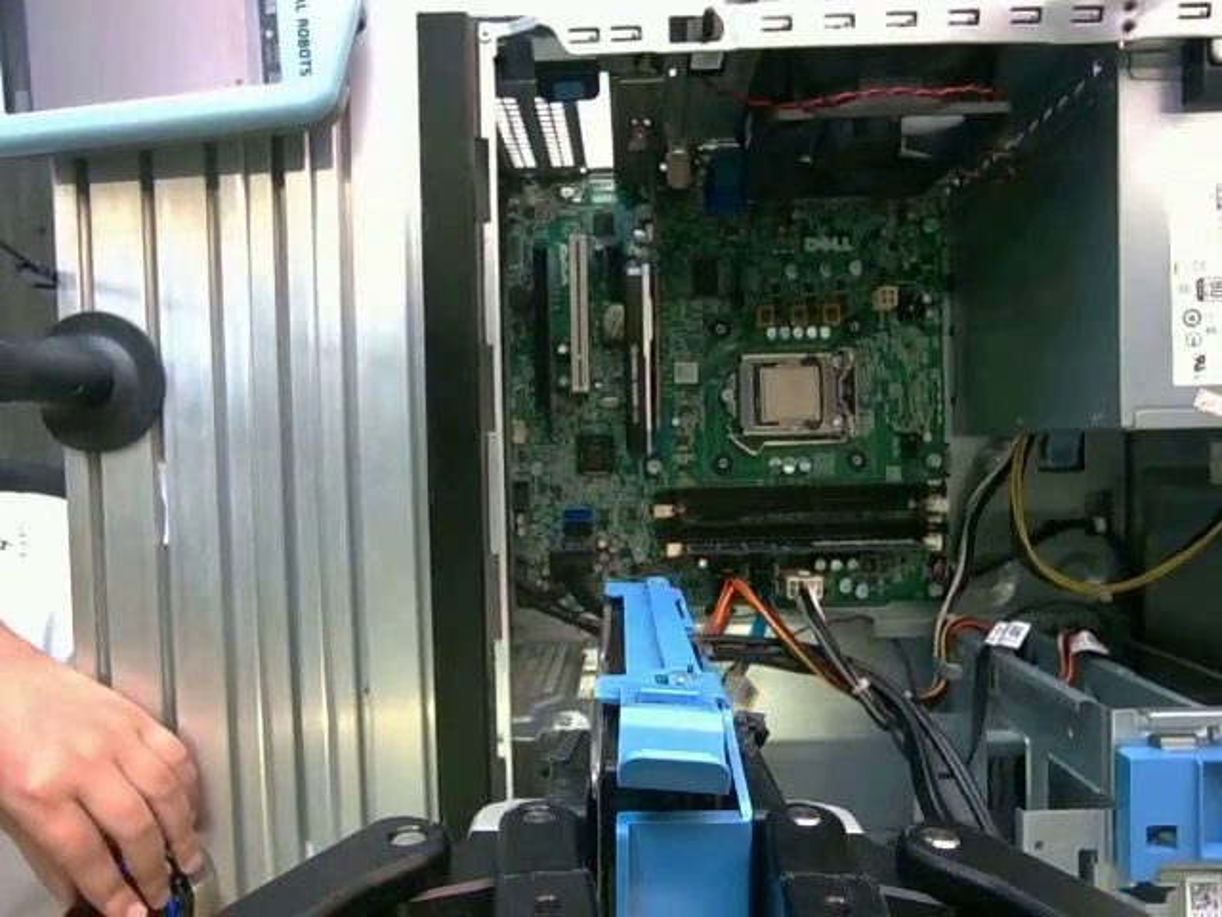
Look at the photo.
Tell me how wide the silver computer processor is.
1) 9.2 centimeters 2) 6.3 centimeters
2)
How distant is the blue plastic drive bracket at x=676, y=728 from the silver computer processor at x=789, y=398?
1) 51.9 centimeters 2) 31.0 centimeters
2)
